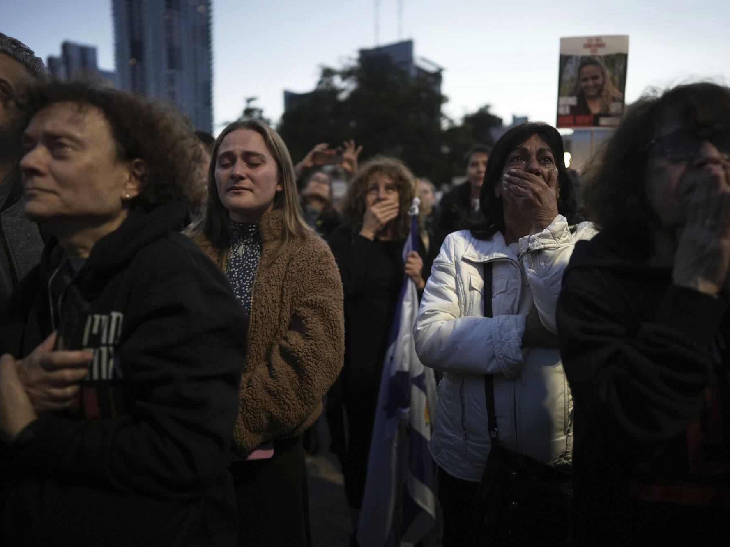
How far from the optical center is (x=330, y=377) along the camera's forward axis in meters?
2.16

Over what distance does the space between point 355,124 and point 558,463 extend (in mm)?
24035

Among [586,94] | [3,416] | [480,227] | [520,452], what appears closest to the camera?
[3,416]

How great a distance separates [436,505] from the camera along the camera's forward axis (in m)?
4.21

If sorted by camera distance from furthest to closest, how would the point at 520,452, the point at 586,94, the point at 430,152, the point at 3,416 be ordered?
the point at 430,152
the point at 586,94
the point at 520,452
the point at 3,416

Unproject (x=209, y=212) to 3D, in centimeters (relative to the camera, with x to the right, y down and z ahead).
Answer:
(-73, -29, 256)

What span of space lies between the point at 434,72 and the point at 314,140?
302 inches

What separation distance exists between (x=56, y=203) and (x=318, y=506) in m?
3.40

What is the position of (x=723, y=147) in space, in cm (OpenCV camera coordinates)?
(86, -30, 129)

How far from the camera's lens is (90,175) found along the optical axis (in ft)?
4.50

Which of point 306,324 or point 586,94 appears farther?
point 586,94

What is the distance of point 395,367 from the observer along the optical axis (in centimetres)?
333

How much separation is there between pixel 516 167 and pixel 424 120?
77.4 feet

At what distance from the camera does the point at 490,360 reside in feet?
6.68

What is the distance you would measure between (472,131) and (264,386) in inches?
999

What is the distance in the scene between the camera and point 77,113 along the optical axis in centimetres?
138

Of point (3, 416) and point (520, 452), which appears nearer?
point (3, 416)

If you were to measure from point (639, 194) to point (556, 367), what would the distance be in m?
0.83

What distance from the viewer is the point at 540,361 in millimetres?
2038

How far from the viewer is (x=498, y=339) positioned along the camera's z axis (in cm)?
203

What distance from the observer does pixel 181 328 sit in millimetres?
1305

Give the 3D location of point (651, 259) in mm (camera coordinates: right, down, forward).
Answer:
(755, -36, 1414)

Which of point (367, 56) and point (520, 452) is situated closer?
point (520, 452)
